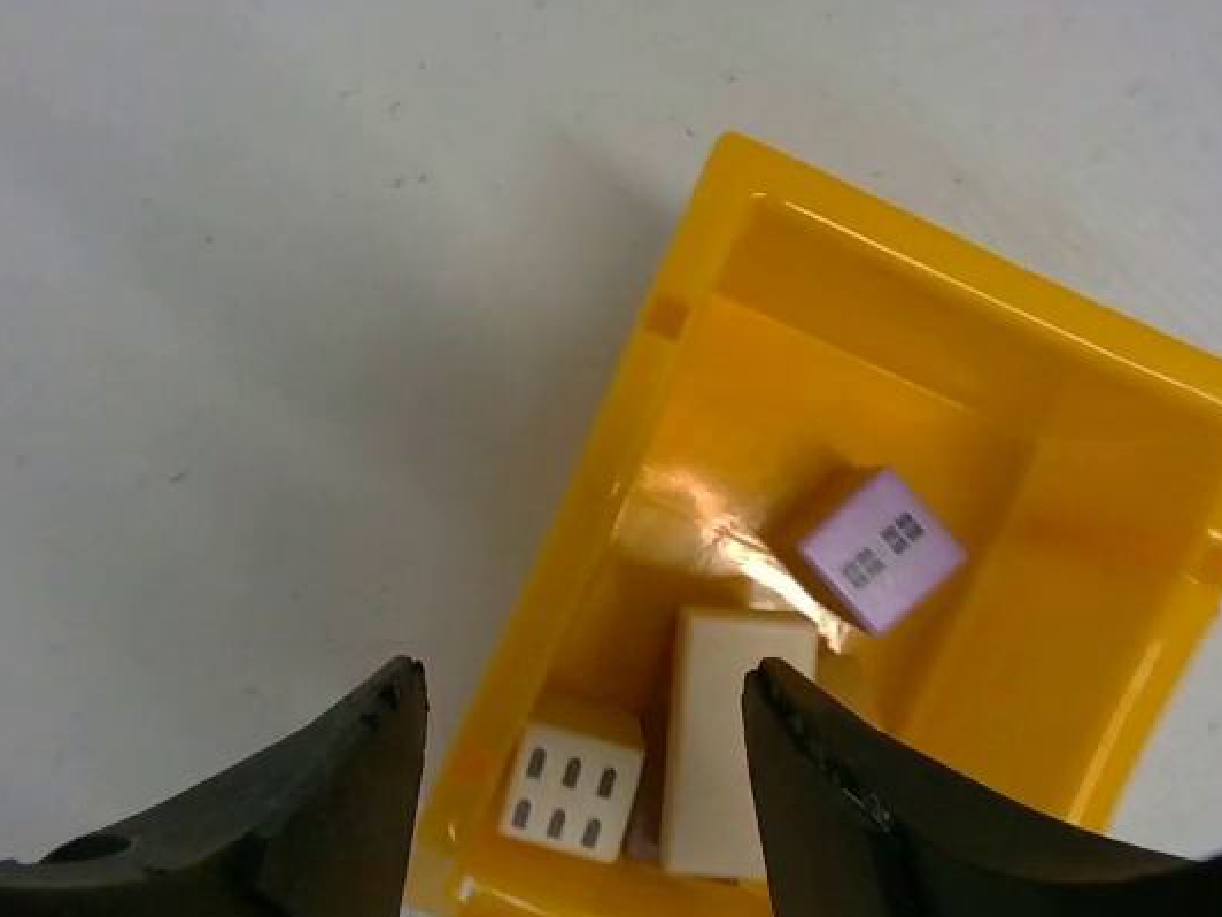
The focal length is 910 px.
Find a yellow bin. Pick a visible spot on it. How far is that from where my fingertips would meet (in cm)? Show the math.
Where the fingertips would meet: pixel (582, 677), depth ≈ 14.9 cm
Yellow bin: pixel (821, 332), depth ≈ 22.3 cm
Forward = object depth - fingertip depth = 22.3 - 14.9 = 7.4 cm
Right of the fingertips ≈ 5.8 cm
Down from the fingertips ≈ -7.3 cm
Straight-line distance = √(forward² + right² + down²) = √(7.4² + 5.8² + (-7.3)²) = 11.9 cm
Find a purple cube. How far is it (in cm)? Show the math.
Position in the image: (883, 550)
Opposite edges: (835, 592), (927, 509)
Size in the image = √((927 - 835)² + (592 - 509)²) = 124 px
True size ≈ 2.8 cm
Depth = focal length · true size / size in the image = 910 · 2.8 / 124 = 20.5 cm
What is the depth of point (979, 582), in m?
0.234
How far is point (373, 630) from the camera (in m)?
0.237
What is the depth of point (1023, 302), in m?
0.162
